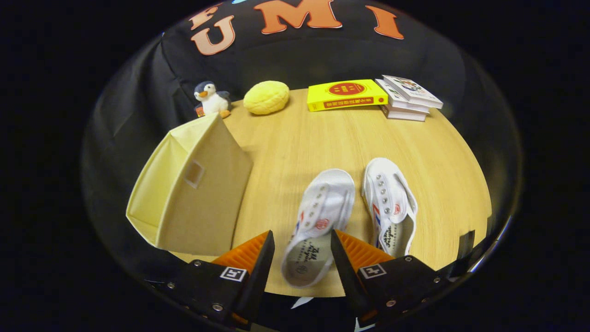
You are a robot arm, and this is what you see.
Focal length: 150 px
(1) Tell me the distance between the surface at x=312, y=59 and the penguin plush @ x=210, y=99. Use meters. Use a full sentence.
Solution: The surface at x=312, y=59 and the penguin plush @ x=210, y=99 sit about 0.487 meters from each other.
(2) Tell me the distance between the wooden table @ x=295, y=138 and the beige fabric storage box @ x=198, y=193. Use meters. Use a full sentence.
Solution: The wooden table @ x=295, y=138 and the beige fabric storage box @ x=198, y=193 sit about 0.289 meters from each other.
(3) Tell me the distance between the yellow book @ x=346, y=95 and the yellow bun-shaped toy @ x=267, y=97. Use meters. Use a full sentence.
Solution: The yellow book @ x=346, y=95 and the yellow bun-shaped toy @ x=267, y=97 sit about 0.254 meters from each other.
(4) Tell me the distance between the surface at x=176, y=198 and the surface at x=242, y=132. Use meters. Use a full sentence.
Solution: The surface at x=176, y=198 and the surface at x=242, y=132 sit about 0.380 meters from each other.
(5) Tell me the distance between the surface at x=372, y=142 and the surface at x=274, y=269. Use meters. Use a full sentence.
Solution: The surface at x=372, y=142 and the surface at x=274, y=269 sit about 0.385 meters from each other.
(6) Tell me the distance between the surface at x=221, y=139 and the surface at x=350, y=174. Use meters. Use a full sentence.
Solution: The surface at x=221, y=139 and the surface at x=350, y=174 sit about 0.264 meters from each other.
